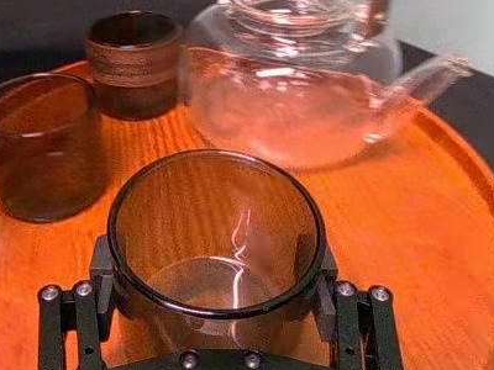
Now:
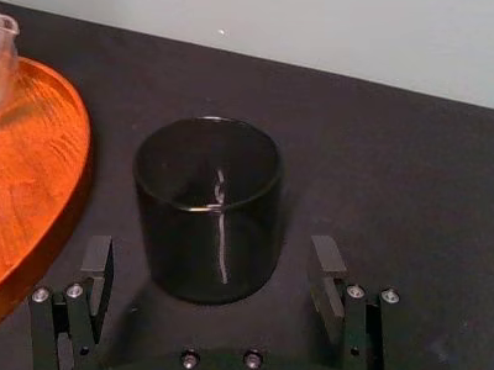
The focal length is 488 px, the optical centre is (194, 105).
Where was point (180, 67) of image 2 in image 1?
out of view
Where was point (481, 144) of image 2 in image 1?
out of view
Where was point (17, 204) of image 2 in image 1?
[431, 273]
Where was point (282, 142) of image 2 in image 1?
out of view
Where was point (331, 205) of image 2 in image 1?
out of view
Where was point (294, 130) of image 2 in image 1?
out of view
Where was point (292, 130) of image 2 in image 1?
out of view
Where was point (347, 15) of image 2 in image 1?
out of view
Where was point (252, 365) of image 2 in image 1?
on the gripper
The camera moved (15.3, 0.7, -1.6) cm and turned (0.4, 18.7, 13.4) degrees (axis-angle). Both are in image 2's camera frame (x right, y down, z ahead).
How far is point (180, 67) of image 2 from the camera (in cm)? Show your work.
Match in image 1: out of view, so can't triangulate
Estimated depth ≈ 42.7 cm
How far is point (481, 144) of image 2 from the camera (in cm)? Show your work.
Match in image 1: out of view, so can't triangulate
Estimated depth ≈ 31.1 cm
